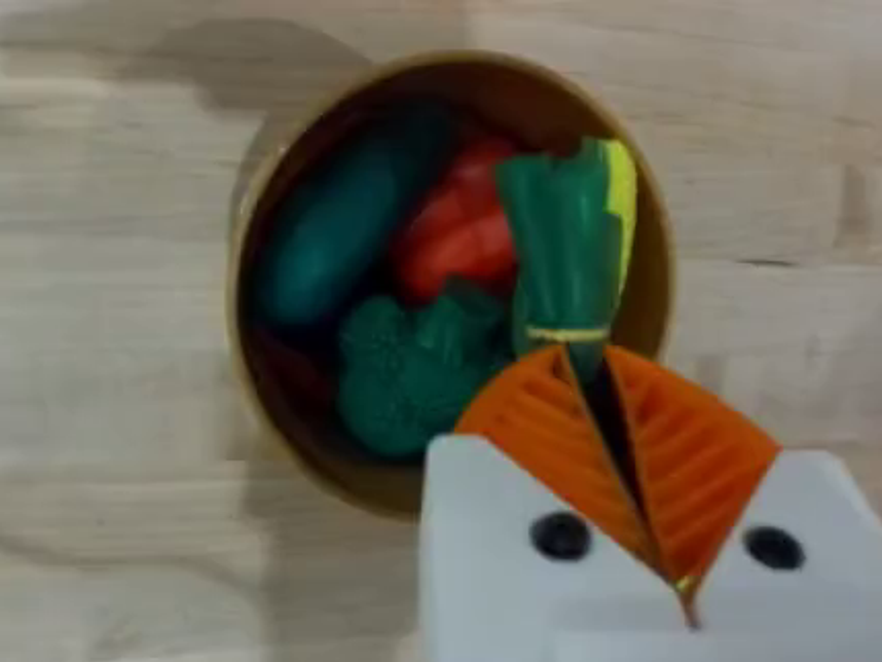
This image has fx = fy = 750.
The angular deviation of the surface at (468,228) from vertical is 75 deg.
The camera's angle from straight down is 20 deg.
